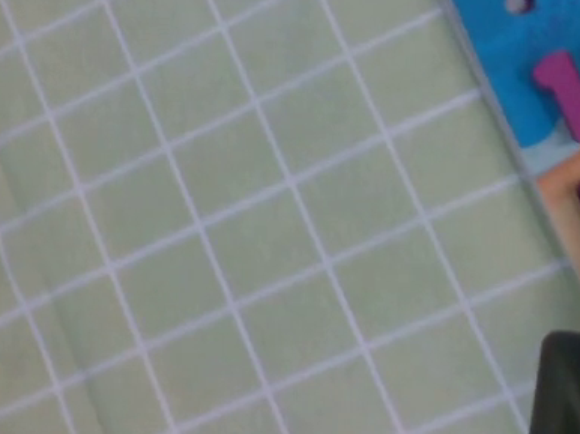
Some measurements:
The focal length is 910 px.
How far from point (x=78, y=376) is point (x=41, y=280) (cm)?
5.0 cm

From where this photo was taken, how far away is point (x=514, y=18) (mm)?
388 mm

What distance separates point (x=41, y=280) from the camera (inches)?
17.1 in

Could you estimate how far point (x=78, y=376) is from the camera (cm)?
42.5 cm

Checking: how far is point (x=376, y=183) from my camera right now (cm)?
40.3 cm

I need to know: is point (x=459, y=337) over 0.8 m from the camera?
No

